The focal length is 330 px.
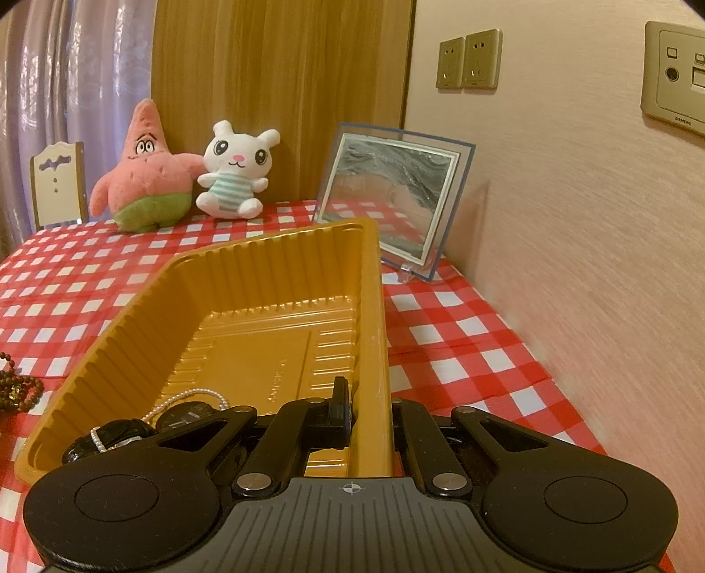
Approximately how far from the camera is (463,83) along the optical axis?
0.378m

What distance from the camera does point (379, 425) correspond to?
0.092 m

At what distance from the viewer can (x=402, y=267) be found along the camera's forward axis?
0.403 m

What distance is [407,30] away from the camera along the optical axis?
50.6 centimetres

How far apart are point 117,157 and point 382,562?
1.667 meters

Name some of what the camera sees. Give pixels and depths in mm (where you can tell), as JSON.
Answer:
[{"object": "pearl strand", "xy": [192, 395]}, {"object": "yellow plastic tray", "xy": [374, 309], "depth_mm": 150}, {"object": "black watch", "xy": [115, 436]}]

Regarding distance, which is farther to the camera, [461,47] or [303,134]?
[303,134]

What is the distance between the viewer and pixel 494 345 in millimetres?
301

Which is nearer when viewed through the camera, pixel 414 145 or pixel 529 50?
pixel 529 50

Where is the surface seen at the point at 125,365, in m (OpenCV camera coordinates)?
(-0.154, 0.051, 0.183)

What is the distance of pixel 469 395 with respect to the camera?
245 mm

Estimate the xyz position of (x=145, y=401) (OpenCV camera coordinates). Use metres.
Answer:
(-0.143, 0.077, 0.189)

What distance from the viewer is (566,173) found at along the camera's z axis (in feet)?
0.800

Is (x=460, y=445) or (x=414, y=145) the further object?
(x=414, y=145)

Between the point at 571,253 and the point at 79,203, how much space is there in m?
1.690

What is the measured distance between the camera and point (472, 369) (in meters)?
0.273

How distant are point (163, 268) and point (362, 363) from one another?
21.9cm

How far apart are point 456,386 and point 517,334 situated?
12.2 centimetres
